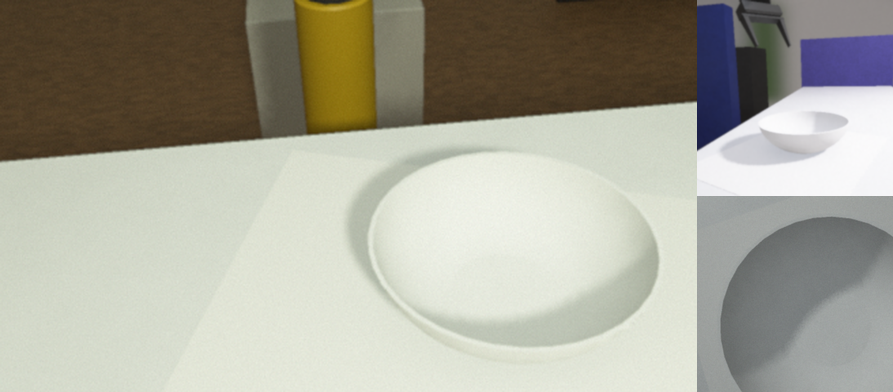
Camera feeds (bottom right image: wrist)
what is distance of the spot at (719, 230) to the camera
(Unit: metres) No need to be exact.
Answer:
Around 0.36 m.
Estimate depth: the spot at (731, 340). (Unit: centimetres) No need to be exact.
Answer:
Around 30 cm.
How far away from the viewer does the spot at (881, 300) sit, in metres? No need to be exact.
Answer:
Around 0.31 m.
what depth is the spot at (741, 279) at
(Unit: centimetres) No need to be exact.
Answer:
Around 30 cm.
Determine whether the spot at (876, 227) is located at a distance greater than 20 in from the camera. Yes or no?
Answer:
No.
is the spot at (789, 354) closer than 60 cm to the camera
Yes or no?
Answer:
Yes.
